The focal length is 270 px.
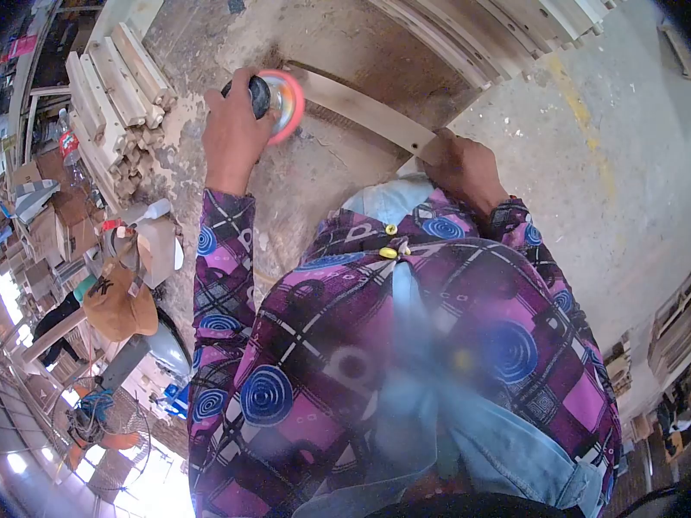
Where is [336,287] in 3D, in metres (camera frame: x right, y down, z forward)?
(-0.006, 0.019, 0.177)

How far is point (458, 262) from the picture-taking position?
167 mm

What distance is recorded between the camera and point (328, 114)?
0.351 m

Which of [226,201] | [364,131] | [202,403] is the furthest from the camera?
[364,131]

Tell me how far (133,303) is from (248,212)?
1.691ft

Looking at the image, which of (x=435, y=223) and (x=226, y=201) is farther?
(x=435, y=223)

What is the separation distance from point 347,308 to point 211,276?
179 mm

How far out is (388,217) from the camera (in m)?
0.291

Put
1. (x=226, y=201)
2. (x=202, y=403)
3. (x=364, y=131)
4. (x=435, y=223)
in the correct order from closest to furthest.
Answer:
(x=202, y=403)
(x=226, y=201)
(x=435, y=223)
(x=364, y=131)

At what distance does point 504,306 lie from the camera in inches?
5.60

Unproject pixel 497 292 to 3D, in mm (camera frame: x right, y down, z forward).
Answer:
(97, 21, 149)

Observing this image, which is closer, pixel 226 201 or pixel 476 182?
pixel 226 201

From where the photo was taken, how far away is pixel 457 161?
0.972ft

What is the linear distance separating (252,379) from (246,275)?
6.35 inches

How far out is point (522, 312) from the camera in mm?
139

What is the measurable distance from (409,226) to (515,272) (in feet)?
0.465

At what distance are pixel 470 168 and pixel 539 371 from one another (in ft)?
0.824

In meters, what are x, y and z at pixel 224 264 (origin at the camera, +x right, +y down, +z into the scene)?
(-0.129, 0.005, 0.263)

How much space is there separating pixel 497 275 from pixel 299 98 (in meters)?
0.330

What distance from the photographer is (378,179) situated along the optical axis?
0.381 meters

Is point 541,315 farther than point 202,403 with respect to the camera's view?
No

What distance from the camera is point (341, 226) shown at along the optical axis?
1.058ft

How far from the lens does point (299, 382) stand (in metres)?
0.146
